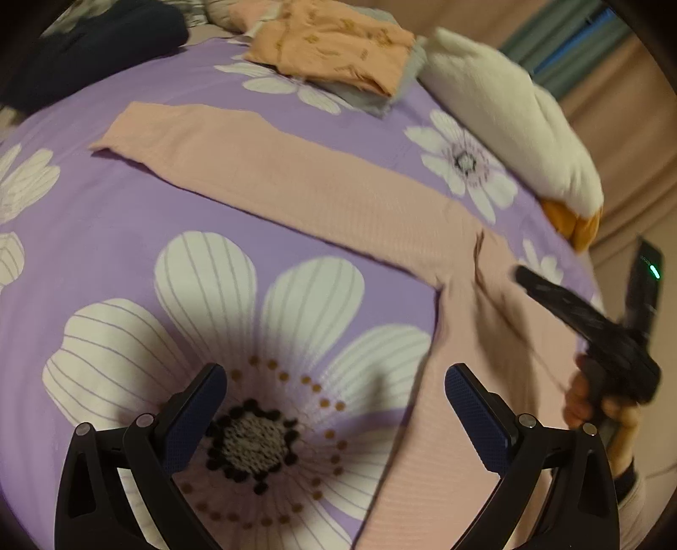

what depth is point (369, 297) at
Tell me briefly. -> Looks like 18.4cm.
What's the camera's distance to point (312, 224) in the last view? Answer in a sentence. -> It's roughly 18.9cm from the lens.
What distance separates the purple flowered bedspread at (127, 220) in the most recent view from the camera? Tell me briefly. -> Somewhere near 12.4cm.
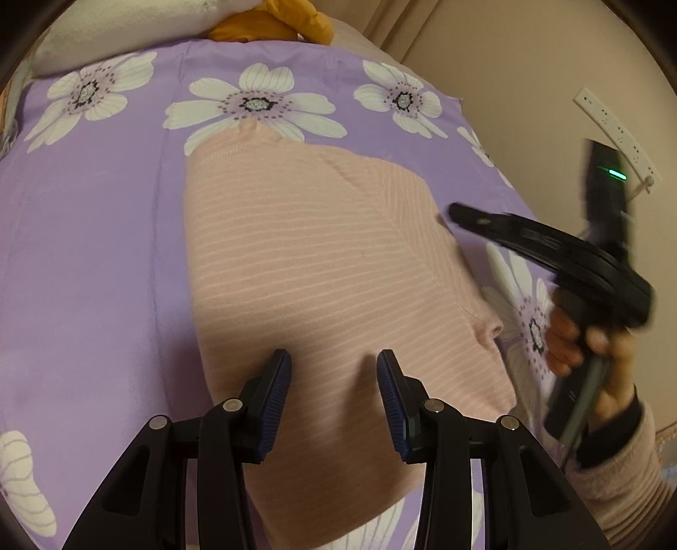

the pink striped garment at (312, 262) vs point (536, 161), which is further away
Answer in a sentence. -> It would be point (536, 161).
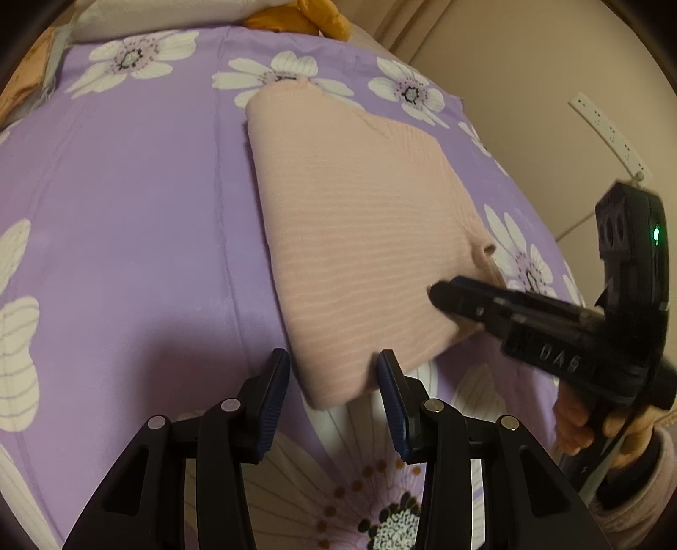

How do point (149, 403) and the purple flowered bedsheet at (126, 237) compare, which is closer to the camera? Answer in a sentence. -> I'd say point (149, 403).
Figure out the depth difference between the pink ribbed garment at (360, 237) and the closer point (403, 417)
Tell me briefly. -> 7.2cm, approximately.
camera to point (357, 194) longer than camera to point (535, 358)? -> yes
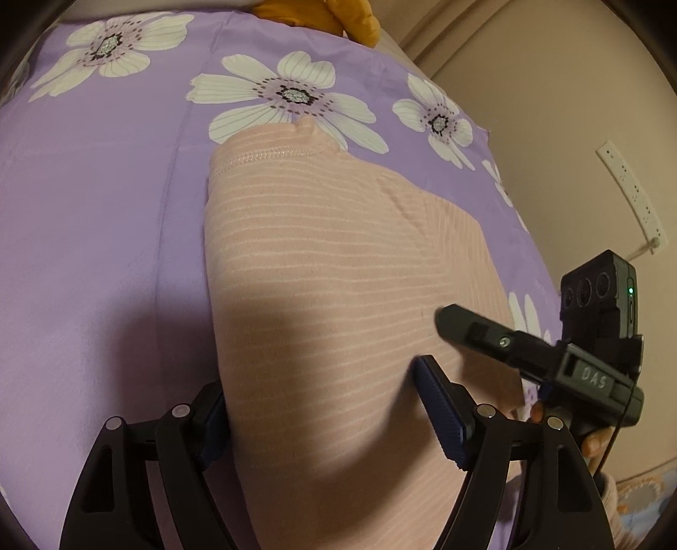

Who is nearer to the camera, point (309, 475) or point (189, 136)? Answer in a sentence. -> The closer one is point (309, 475).
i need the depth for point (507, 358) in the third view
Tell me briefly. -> Looks like 18.5cm.
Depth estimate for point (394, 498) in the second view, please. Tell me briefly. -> Looks like 10.3cm.
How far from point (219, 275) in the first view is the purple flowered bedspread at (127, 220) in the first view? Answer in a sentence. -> The distance is about 7.8cm.
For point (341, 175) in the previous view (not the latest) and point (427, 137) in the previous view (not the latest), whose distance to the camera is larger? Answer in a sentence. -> The farther one is point (427, 137) in the previous view (not the latest).
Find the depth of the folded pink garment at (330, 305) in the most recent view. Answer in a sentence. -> The folded pink garment at (330, 305) in the most recent view sits about 9.6cm away.
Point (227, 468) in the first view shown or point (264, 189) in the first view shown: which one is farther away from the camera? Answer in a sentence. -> Point (264, 189) in the first view shown is deeper.
